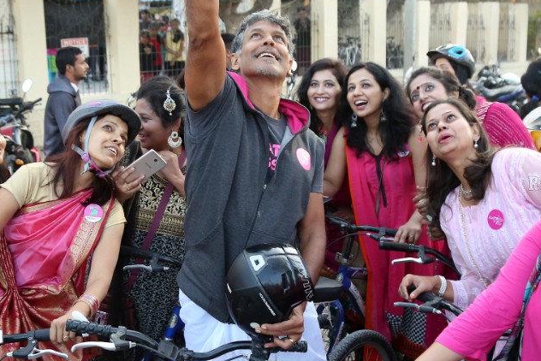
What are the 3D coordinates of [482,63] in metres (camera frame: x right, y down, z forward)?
(6.04, -3.35, 19.73)

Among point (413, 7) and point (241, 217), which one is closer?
point (241, 217)

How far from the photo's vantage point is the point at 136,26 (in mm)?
11187

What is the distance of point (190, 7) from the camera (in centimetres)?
197

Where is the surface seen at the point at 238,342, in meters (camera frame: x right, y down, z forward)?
(-0.10, 0.50, 2.14)

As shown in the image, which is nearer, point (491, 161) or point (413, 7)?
point (491, 161)

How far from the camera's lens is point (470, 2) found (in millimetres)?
25449

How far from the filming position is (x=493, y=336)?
205 centimetres

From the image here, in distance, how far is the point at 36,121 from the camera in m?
10.6

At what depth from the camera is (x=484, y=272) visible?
9.35 ft

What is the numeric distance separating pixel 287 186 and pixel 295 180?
5cm

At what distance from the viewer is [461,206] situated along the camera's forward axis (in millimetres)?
2950

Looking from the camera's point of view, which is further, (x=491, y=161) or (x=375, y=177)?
(x=375, y=177)

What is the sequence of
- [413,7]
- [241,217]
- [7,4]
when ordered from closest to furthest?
1. [241,217]
2. [7,4]
3. [413,7]

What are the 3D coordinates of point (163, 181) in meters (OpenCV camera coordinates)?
(-0.47, 0.00, 2.92)

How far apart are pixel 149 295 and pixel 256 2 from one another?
8.21 meters

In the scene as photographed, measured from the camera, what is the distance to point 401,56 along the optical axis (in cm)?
1701

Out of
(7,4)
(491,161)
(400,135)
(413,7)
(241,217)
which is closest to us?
(241,217)

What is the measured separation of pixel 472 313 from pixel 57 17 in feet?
32.5

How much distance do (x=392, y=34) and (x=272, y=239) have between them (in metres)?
17.3

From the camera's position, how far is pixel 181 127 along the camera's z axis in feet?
10.8

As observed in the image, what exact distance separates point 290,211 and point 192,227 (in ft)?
1.14

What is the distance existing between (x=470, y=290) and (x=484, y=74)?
28.3 ft
